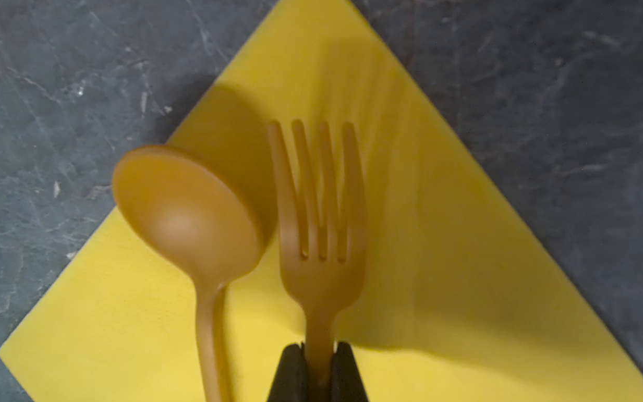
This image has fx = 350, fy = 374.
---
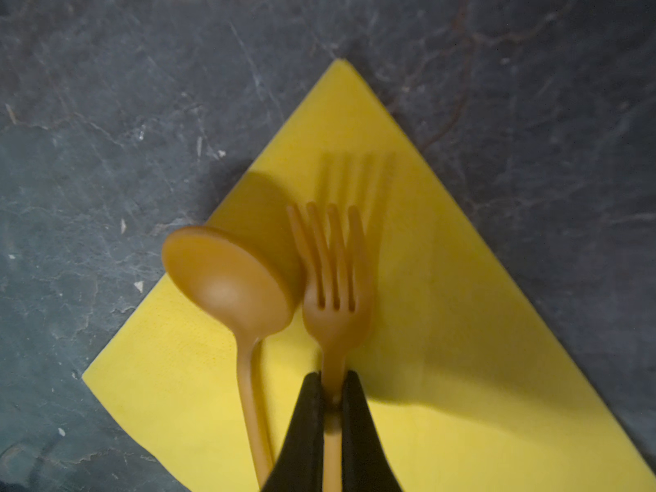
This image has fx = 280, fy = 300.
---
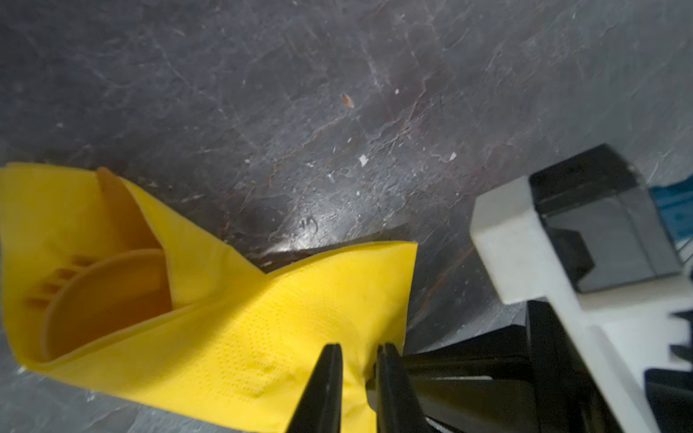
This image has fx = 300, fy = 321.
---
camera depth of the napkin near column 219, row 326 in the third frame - 110 mm
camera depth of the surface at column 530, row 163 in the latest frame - 183 mm
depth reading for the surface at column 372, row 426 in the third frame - 171 mm
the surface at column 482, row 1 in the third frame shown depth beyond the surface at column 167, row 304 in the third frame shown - 27 mm
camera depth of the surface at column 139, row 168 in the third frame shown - 100 mm
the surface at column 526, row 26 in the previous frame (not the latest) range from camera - 52 mm
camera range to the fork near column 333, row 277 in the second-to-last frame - 80 mm
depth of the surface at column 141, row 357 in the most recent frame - 98 mm
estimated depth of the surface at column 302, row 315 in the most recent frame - 133 mm
